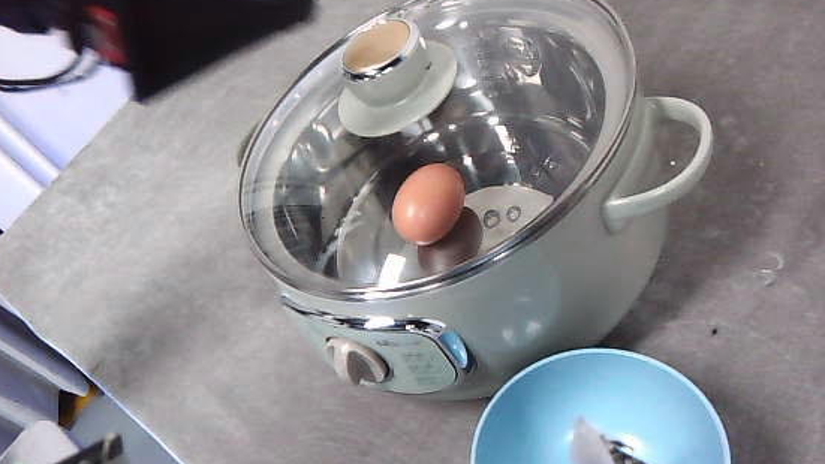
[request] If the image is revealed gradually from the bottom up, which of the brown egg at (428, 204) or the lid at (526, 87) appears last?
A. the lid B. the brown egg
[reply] A
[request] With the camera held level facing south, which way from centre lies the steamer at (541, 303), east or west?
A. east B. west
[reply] B
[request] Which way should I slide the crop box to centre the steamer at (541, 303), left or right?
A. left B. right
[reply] B
